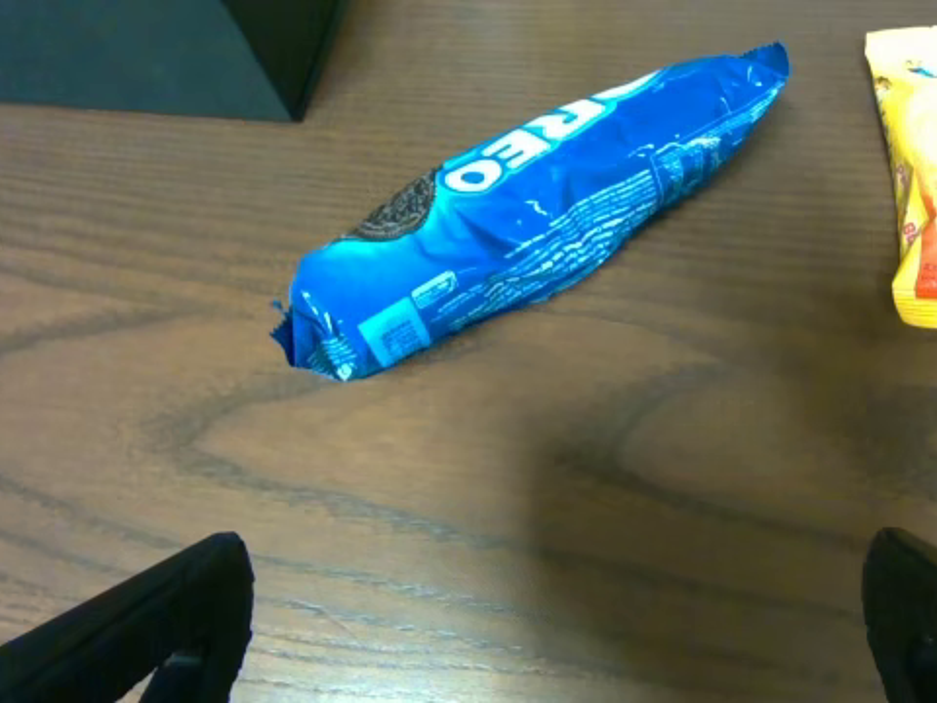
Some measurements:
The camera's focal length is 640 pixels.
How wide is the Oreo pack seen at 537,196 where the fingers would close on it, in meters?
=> I'd put it at 0.052 meters.
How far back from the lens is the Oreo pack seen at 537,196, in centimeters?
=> Approximately 19.4 centimeters.
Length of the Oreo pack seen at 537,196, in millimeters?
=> It's 174 millimeters long.
